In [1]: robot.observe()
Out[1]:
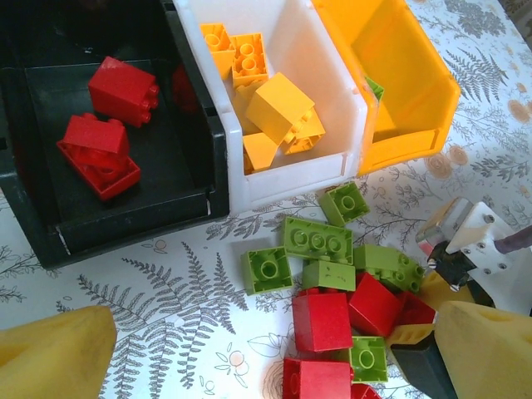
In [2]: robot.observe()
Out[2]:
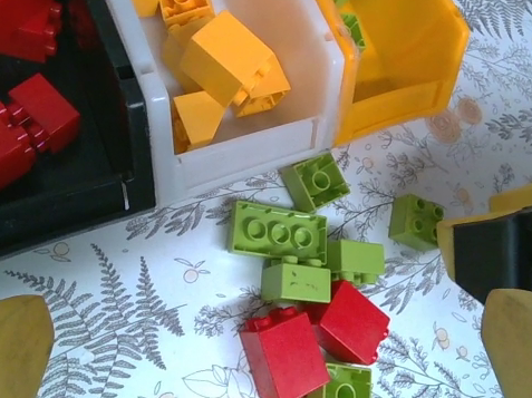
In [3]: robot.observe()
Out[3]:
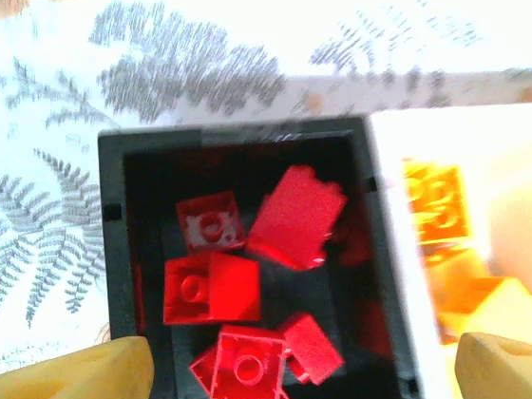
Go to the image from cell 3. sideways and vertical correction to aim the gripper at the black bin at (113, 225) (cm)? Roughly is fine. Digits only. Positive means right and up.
(-7, 1)
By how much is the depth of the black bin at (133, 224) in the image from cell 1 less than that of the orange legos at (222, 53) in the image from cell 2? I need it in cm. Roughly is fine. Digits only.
3
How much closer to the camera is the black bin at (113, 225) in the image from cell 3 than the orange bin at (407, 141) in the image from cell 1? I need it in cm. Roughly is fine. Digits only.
16
